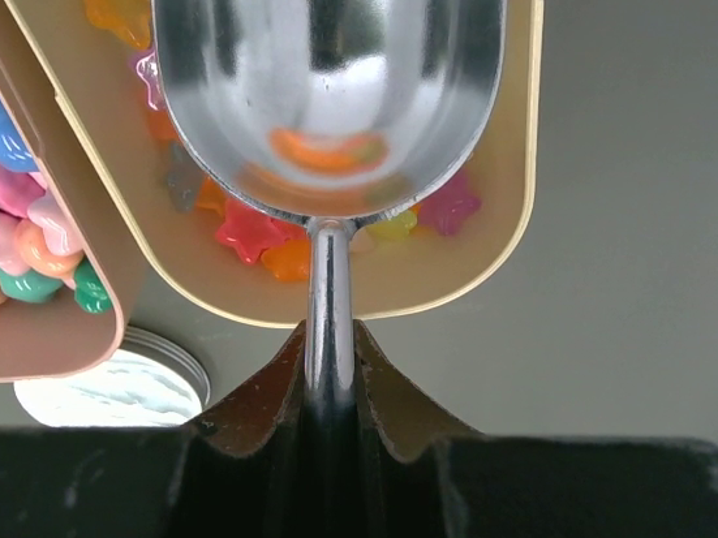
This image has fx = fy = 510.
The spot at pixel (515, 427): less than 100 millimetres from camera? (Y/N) N.
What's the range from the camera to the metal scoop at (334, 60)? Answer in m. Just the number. 0.104
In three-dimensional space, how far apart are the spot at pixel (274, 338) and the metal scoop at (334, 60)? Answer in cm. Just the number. 14.4
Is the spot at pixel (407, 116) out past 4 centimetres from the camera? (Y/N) Y.
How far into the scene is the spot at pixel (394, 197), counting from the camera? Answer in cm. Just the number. 11.1
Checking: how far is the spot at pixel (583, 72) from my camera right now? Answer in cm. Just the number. 15.0
